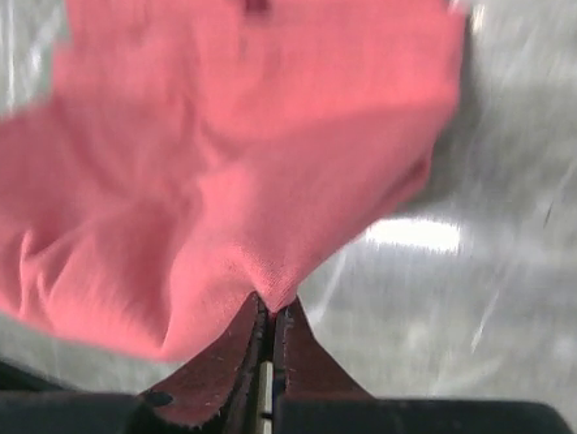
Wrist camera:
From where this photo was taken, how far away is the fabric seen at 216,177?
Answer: 0.253 m
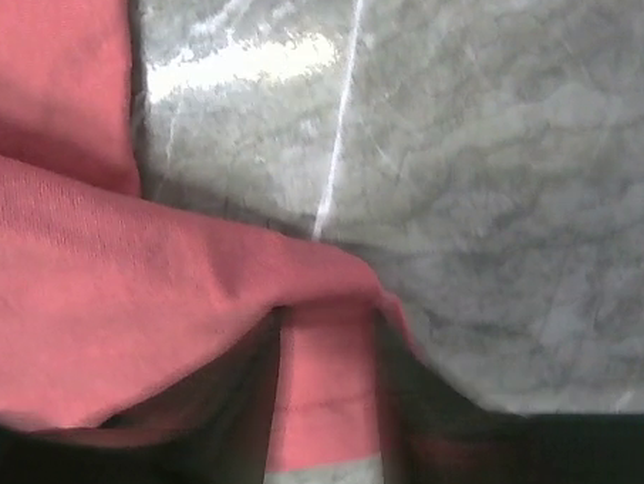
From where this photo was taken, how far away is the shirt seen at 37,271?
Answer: 0.144 m
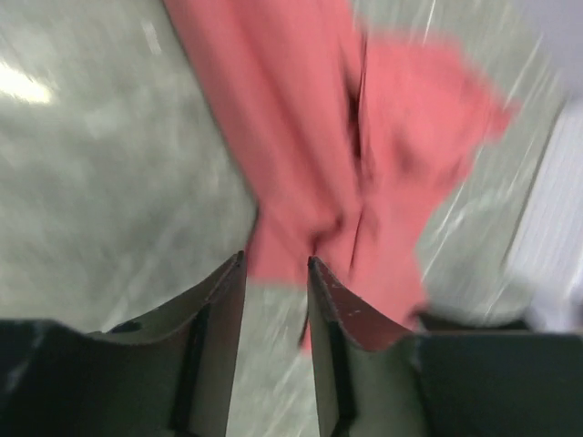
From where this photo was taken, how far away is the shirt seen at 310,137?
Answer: 0.246 m
